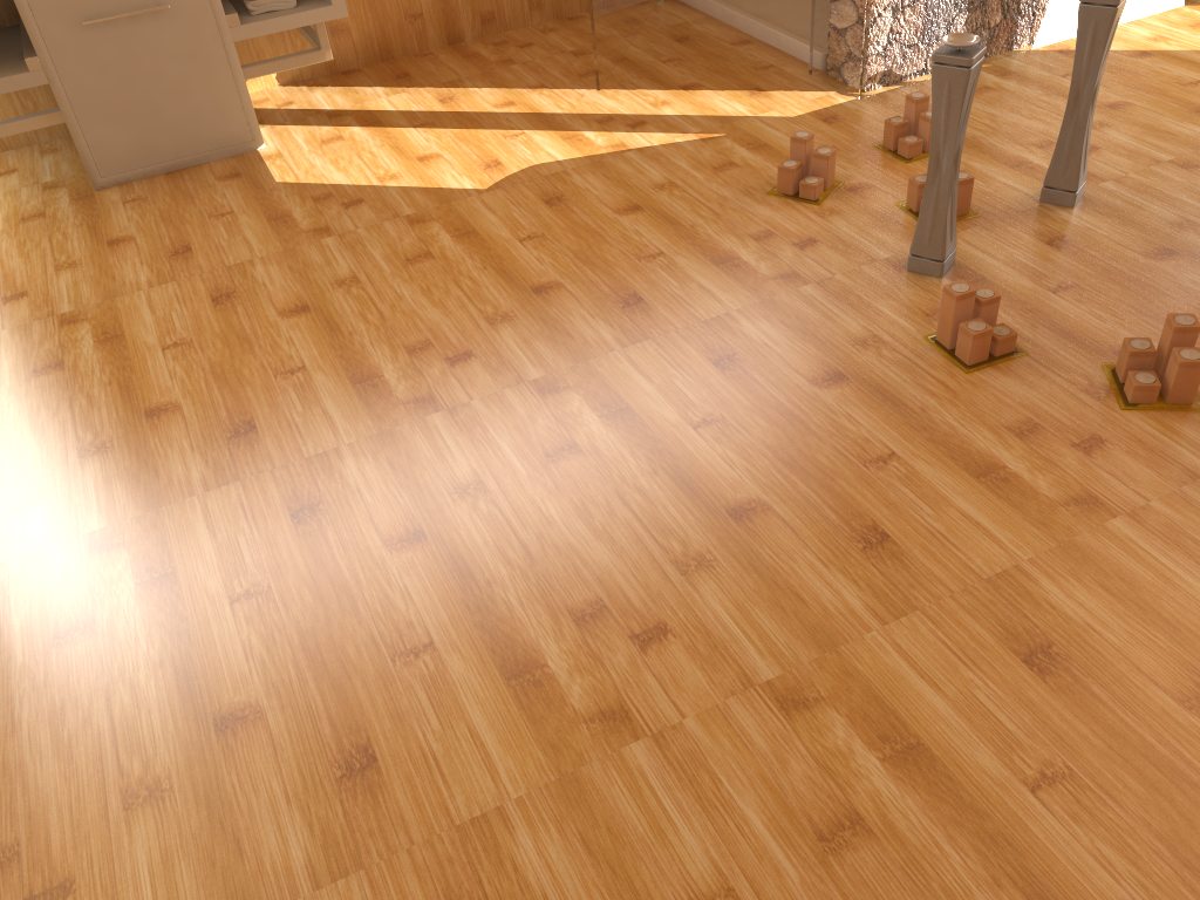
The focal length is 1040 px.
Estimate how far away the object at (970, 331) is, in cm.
194.6
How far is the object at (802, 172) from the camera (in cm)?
250.7
